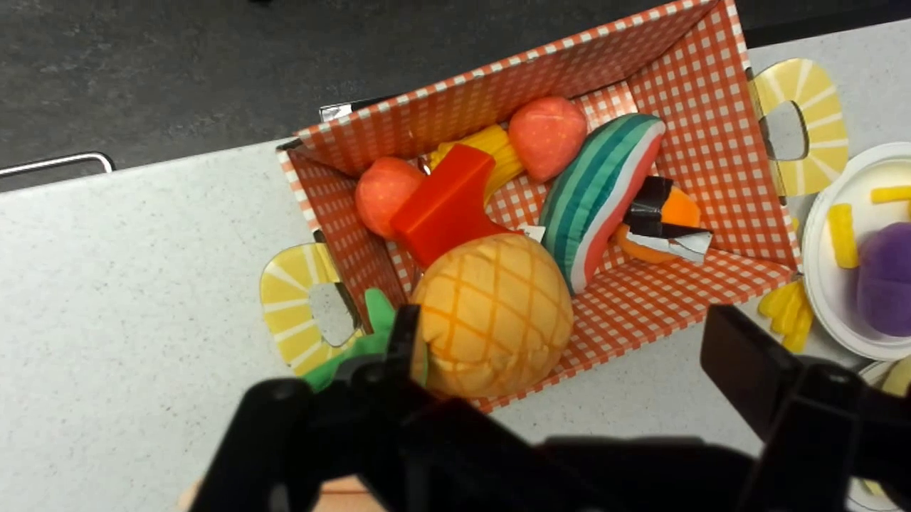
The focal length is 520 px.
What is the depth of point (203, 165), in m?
0.352
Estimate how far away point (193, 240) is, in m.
0.356
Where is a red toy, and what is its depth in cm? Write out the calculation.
Location: (441, 219)
Edges: (392, 227), (484, 187)
Size in pixels = sqrt((484 - 392)^2 + (227 - 187)^2) = 100 px
Real size: about 6.0 cm
Distance = focal length * real size / size in pixels = 520 * 6.0 / 100 = 31.2 cm
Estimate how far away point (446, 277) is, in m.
0.267
